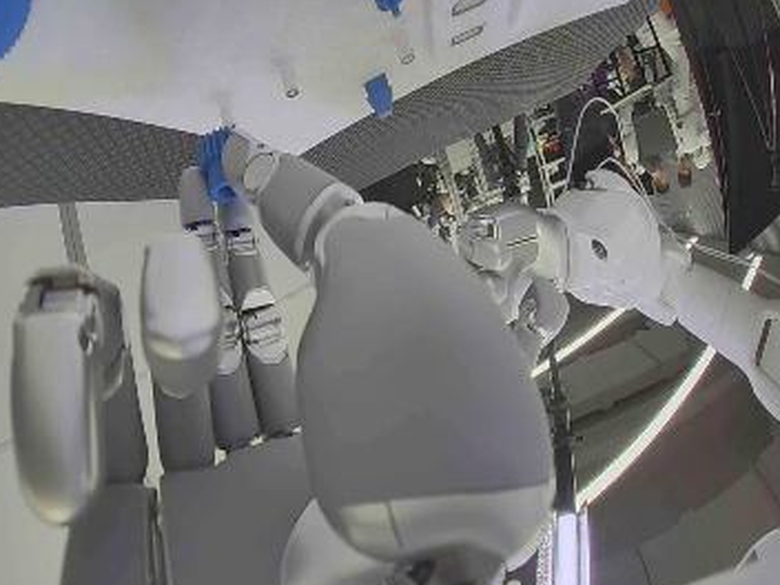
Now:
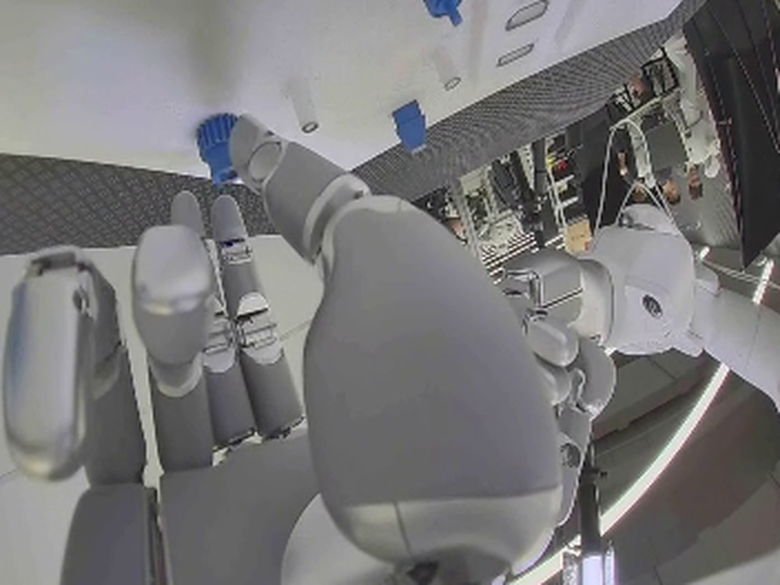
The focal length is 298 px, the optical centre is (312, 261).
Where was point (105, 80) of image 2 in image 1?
[143, 55]
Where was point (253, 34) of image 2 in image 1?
[250, 25]
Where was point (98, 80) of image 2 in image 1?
[138, 55]
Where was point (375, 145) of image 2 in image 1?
[352, 112]
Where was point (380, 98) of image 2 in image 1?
[352, 71]
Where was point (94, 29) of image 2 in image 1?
[141, 20]
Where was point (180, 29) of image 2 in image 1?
[200, 22]
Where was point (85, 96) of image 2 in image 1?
[127, 66]
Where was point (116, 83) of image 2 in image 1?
[151, 57]
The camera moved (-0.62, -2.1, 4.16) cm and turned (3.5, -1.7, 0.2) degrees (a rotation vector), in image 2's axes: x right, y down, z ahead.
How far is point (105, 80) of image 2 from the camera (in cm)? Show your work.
Match in image 1: (143, 55)
Lens distortion: too large to triangulate
Depth ≈ 7.9 cm
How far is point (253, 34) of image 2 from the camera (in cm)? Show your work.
Match in image 1: (250, 25)
Lens distortion: too large to triangulate
Depth ≈ 9.2 cm
